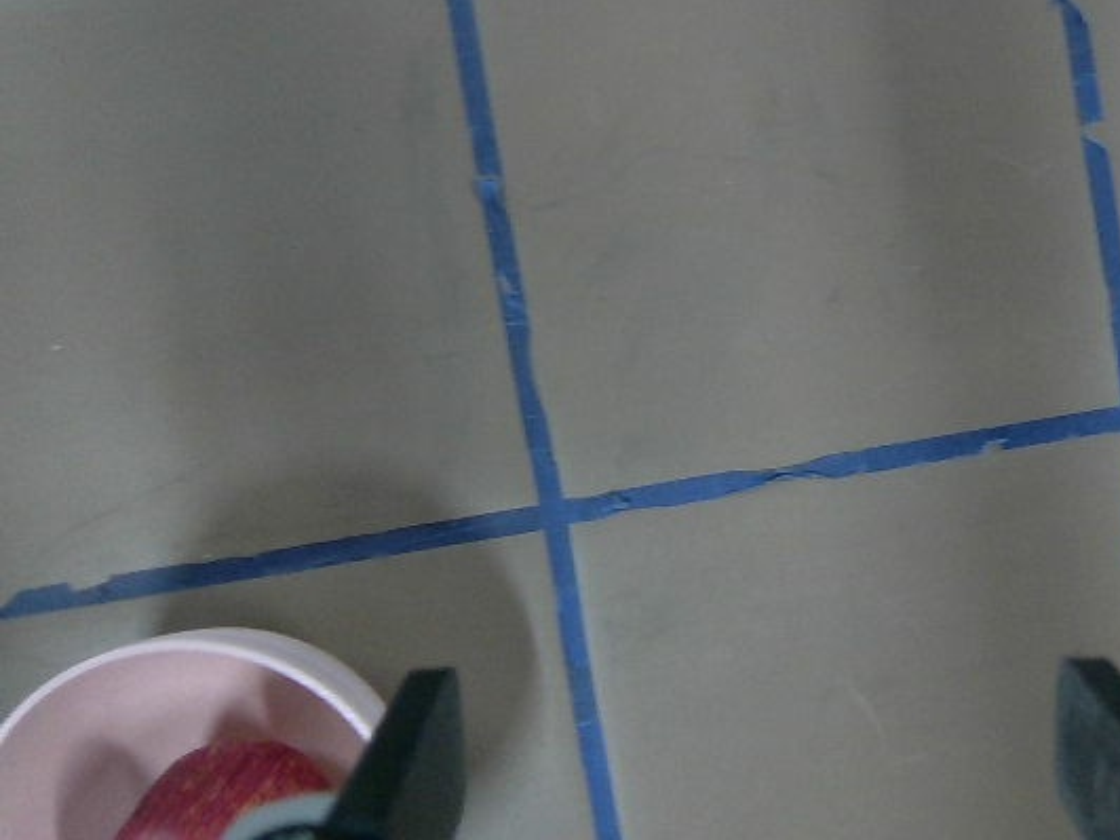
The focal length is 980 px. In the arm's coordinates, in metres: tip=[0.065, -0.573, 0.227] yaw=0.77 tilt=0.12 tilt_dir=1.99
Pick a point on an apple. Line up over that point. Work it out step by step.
Apple: pixel (218, 781)
Where the gripper would land: (689, 493)
Gap right in the picture: about -0.168 m
Gap up in the picture: about -0.092 m
Picture right, in the arm's axes = (cos(yaw), sin(yaw)) = (cos(0.77), sin(0.77)) = (0.718, 0.696)
Picture up, in the arm's axes = (-sin(yaw), cos(yaw)) = (-0.696, 0.718)
Move = gap right * picture right + gap up * picture up = -0.168 * (0.718, 0.696) + (-0.092) * (-0.696, 0.718) = (-0.057, -0.183) m
Goal = tip + move = (0.065, -0.573) + (-0.057, -0.183) = (0.008, -0.756) m
Distance to move = sqrt((-0.057)^2 + (-0.183)^2) = 0.192 m
Lined up before moving (within 0.02 m)? 0.192 >= 0.02, so no
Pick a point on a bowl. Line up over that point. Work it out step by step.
Bowl: pixel (95, 735)
Where the gripper would land: (689, 493)
Gap right in the picture: about -0.233 m
Gap up in the picture: about -0.089 m
Picture right, in the arm's axes = (cos(yaw), sin(yaw)) = (cos(0.77), sin(0.77)) = (0.718, 0.696)
Picture up, in the arm's axes = (-sin(yaw), cos(yaw)) = (-0.696, 0.718)
Move = gap right * picture right + gap up * picture up = -0.233 * (0.718, 0.696) + (-0.089) * (-0.696, 0.718) = (-0.105, -0.226) m
Goal = tip + move = (0.065, -0.573) + (-0.105, -0.226) = (-0.040, -0.799) m
Distance to move = sqrt((-0.105)^2 + (-0.226)^2) = 0.249 m
Lined up before moving (within 0.02 m)? 0.249 >= 0.02, so no
